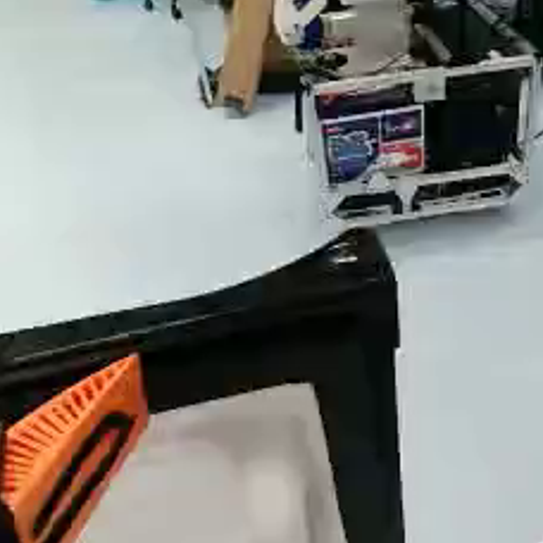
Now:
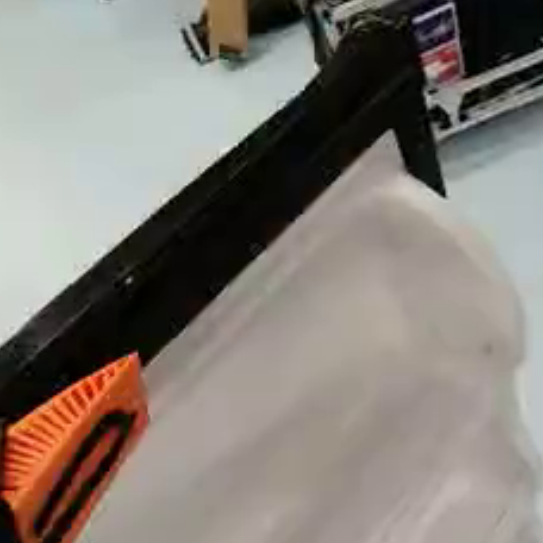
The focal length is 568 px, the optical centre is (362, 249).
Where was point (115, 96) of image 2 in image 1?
[120, 115]
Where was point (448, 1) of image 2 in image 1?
[419, 103]
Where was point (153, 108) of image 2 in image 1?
[150, 134]
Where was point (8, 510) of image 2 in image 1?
on the gripper
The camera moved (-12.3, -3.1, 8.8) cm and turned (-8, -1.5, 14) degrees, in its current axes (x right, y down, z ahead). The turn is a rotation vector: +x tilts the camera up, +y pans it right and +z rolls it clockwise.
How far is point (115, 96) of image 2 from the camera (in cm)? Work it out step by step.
Same point in image 1: (120, 115)
Lens distortion: small
Corrected for the turn = (120, 115) rotated by (8, 1.5, -14) degrees = (93, 94)
Shift in x = 93 − 115 = -22 px
Pixels from centre = 93 − 362 = -269 px
Depth = (focal length × move right − pixels from centre × move ahead) ÷ shift = (568 × (-12.3) − (-269) × 8.8) ÷ (-22) = (-6986.4 − (-2367.2)) ÷ (-22) = -4619.2 ÷ (-22) = 210.0 cm
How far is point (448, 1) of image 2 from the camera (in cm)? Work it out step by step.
Same point in image 1: (419, 103)
Lens distortion: small
Corrected for the turn = (419, 103) rotated by (8, 1.5, -14) degrees = (388, 3)
Shift in x = 388 − 448 = -60 px
Pixels from centre = 388 − 362 = 26 px
Depth = (focal length × move right − pixels from centre × move ahead) ÷ shift = (568 × (-12.3) − 26 × 8.8) ÷ (-60) = (-6986.4 − 228.8) ÷ (-60) = -7215.2 ÷ (-60) = 120.3 cm
